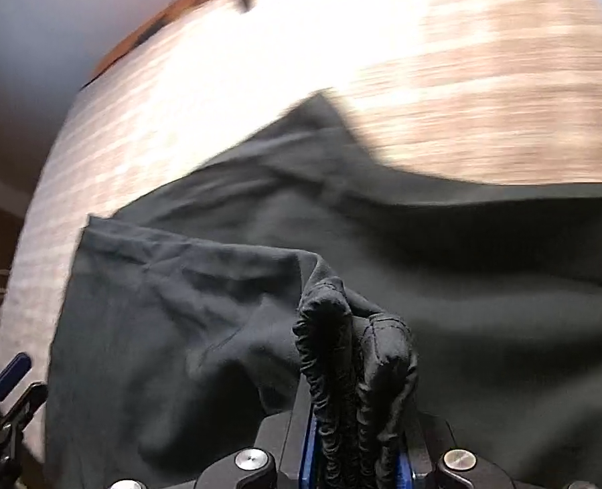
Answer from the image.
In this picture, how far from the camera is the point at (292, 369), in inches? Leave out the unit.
6.3
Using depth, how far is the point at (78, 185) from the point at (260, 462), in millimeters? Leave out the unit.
436
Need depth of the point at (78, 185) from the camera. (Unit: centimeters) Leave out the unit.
41.7
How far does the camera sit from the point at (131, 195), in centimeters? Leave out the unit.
33.1
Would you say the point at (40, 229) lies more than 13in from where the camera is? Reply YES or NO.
YES
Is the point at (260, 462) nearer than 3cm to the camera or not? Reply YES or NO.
NO
